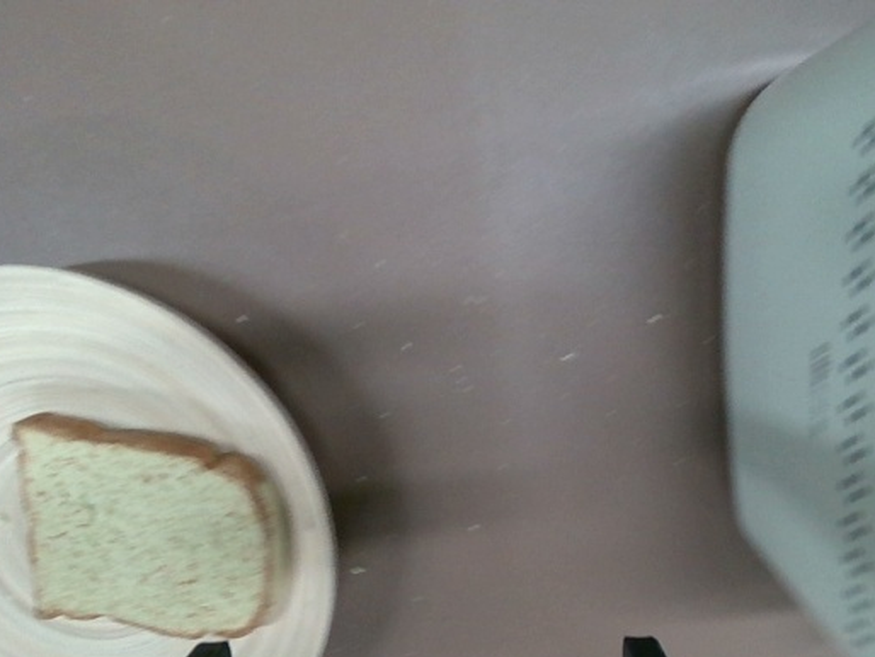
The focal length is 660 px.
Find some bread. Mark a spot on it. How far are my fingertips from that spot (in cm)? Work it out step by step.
Where the fingertips would meet: pixel (429, 651), depth ≈ 16.4 cm
Bread: pixel (145, 528), depth ≈ 34.0 cm
Ahead = object depth - fingertip depth = 34.0 - 16.4 = 17.6 cm
Right of the fingertips ≈ -15.9 cm
Down from the fingertips ≈ 0.1 cm
Distance = √(ahead² + right² + down²) = √(17.6² + (-15.9)² + 0.1²) = 23.7 cm
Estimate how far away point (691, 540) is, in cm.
36.2
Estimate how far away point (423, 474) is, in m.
0.362
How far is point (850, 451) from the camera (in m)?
0.200
